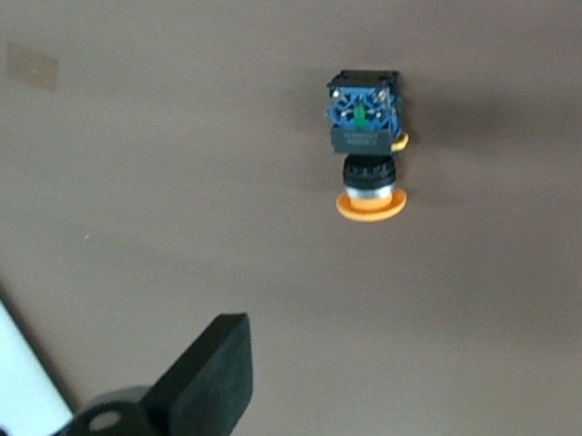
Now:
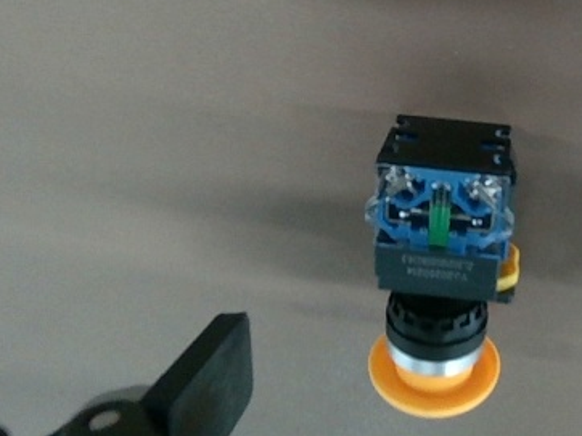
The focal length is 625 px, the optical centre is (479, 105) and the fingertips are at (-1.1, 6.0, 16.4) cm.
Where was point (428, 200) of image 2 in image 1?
[353, 104]
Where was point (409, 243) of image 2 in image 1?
[346, 127]
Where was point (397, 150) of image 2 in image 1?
[337, 82]
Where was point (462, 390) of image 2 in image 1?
[385, 207]
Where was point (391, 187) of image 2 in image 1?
[336, 99]
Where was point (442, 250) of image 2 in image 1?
[362, 129]
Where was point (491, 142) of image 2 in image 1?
[384, 78]
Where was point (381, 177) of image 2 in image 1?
[331, 94]
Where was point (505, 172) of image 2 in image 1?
[387, 88]
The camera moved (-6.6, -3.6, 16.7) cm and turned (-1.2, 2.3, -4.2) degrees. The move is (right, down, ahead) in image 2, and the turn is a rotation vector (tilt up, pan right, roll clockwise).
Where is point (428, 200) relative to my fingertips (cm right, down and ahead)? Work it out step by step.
In image 1: (353, 104)
Lens distortion: small
Corrected for the turn = (353, 104) rotated by (1.2, -2.3, 4.2) degrees = (328, 81)
Shift in y = 81 - 200 = -119 px
Pixels from centre = 81 - 105 = -24 px
Depth = (focal length * move down - pixels from centre * move ahead) / shift = (625 * (-3.6) - (-24) * 16.7) / (-119) = (-2250 - (-400.8)) / (-119) = -1849.2 / (-119) = 15.5 cm
Right of the camera = (x - centre x) * depth / focal length = (428 - 479) * 15.5 / 625 = -1.3 cm
Down from the camera = (y - centre y) * depth / focal length = (200 - 105) * 15.5 / 625 = 2.4 cm
Offset = (right, down, depth) - fingertips = (-1.3, 2.4, 15.5) - (-1.1, 6.0, 16.4) = (-0.2, -3.6, -0.9) cm
Between the fingers? no
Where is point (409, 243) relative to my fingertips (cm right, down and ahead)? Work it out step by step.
In image 1: (346, 127)
Lens distortion: small
Corrected for the turn = (346, 127) rotated by (1.2, -2.3, 4.2) degrees = (319, 103)
Shift in y = 103 - 243 = -140 px
Pixels from centre = 103 - 105 = -2 px
Depth = (focal length * move down - pixels from centre * move ahead) / shift = (625 * (-3.6) - (-2) * 16.7) / (-140) = (-2250 - (-33.4)) / (-140) = -2216.6 / (-140) = 15.8 cm
Right of the camera = (x - centre x) * depth / focal length = (409 - 479) * 15.8 / 625 = -1.8 cm
Down from the camera = (y - centre y) * depth / focal length = (243 - 105) * 15.8 / 625 = 3.5 cm
Offset = (right, down, depth) - fingertips = (-1.8, 3.5, 15.8) - (-1.1, 6.0, 16.4) = (-0.7, -2.5, -0.6) cm
Between the fingers? no
